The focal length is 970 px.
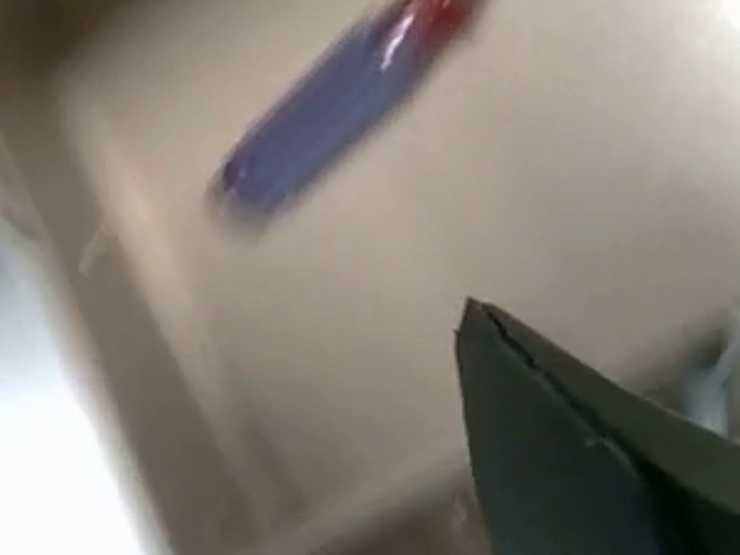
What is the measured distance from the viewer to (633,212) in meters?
0.194

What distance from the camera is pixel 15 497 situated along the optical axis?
42.9cm

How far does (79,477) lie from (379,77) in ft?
0.906

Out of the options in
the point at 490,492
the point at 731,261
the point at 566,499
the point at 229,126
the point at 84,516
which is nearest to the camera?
the point at 566,499

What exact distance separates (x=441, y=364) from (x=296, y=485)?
0.044m

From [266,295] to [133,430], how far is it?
45mm

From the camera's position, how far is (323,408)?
22.0cm

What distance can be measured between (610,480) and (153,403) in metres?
0.137

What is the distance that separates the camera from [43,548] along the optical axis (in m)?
0.424

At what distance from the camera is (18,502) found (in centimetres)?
42.9

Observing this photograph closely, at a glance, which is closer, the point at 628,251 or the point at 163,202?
the point at 628,251

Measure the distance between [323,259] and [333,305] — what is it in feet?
0.036

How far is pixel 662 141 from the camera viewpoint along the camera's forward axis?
19.2 cm

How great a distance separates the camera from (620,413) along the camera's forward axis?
10.3 centimetres

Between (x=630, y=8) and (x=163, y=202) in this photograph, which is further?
(x=163, y=202)

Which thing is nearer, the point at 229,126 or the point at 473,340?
the point at 473,340

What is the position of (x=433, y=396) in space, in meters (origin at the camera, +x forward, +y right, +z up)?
(0.211, 0.013, -0.025)

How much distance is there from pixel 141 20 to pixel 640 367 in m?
0.147

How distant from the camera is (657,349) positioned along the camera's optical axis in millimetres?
192

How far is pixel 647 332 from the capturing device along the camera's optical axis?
19.2 centimetres

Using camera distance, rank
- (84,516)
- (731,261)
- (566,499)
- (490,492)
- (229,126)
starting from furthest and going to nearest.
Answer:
1. (84,516)
2. (229,126)
3. (731,261)
4. (490,492)
5. (566,499)

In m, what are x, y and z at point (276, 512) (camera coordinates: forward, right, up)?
(0.215, -0.021, -0.052)

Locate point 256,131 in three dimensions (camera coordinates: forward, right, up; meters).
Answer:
(0.223, -0.027, 0.034)
